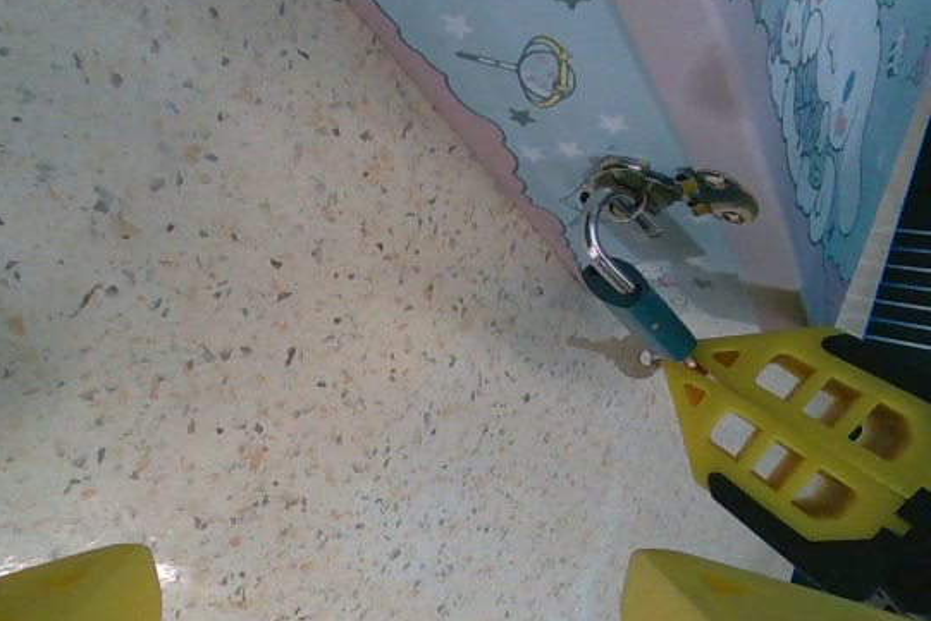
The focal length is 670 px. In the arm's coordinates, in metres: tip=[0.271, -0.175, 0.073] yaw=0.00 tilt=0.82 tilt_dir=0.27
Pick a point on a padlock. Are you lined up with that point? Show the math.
Padlock: pixel (615, 282)
Going straight down, the gripper lands at: (166, 443)
Offset right in the image ≈ 0.096 m
Offset up in the image ≈ 0.026 m
Image right, in the arm's axes = (cos(yaw), sin(yaw)) = (cos(0.00), sin(0.00)) = (1.000, 0.000)
Image up, in the arm's axes = (-sin(yaw), cos(yaw)) = (0.000, 1.000)
Move = offset right × image right + offset up × image up = 0.096 × (1.000, 0.000) + 0.026 × (0.000, 1.000) = (0.096, 0.026) m
Goal = tip + move = (0.271, -0.175) + (0.096, 0.026) = (0.367, -0.149) m
Distance to move = √(0.096² + 0.026²) = 0.099 m
Lined up (within 0.02 m)? 0.099 ≥ 0.02, so no
